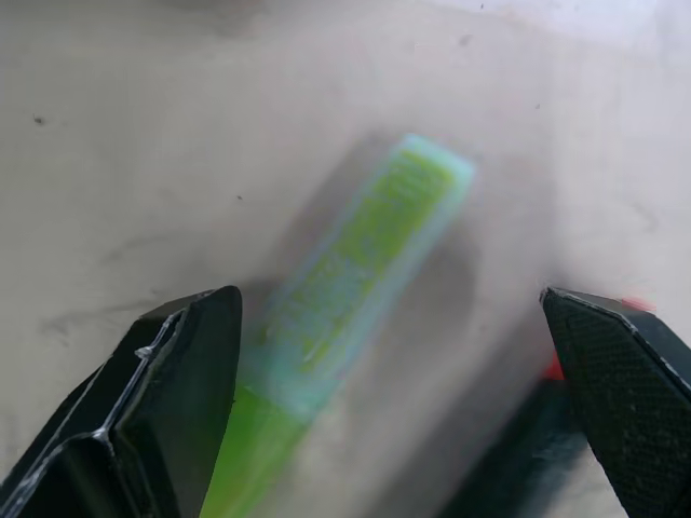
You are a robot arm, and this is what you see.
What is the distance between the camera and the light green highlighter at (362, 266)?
~10.3 centimeters.
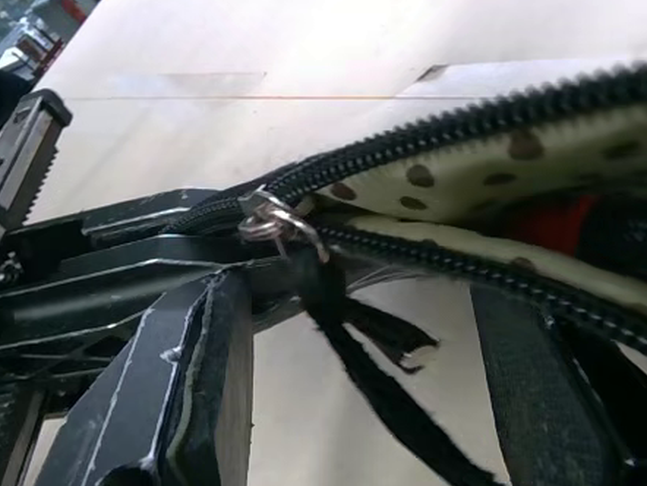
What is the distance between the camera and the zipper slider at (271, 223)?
~8.4 centimeters.
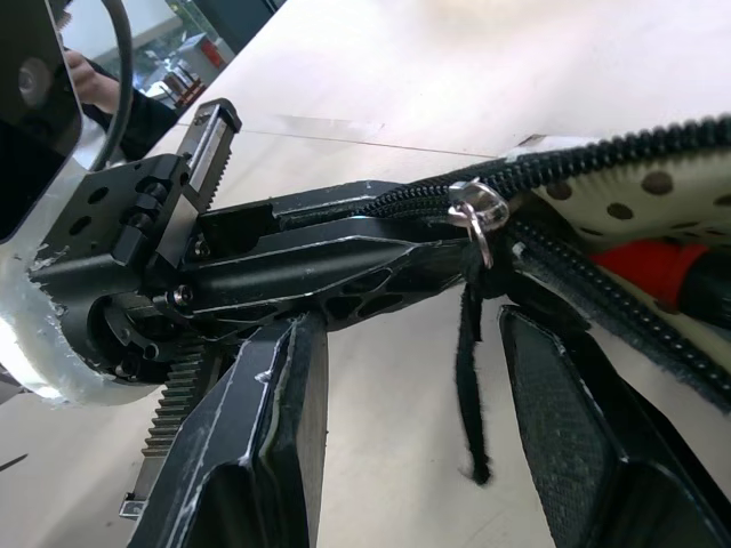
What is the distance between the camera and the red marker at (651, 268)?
~6.7 centimeters.
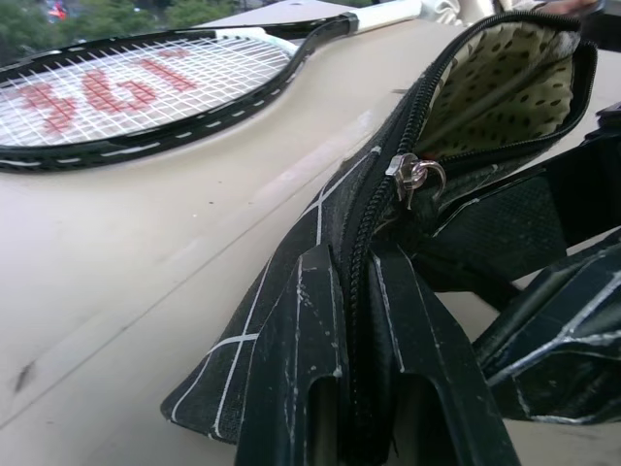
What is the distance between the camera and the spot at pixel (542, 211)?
~13.2 centimeters.
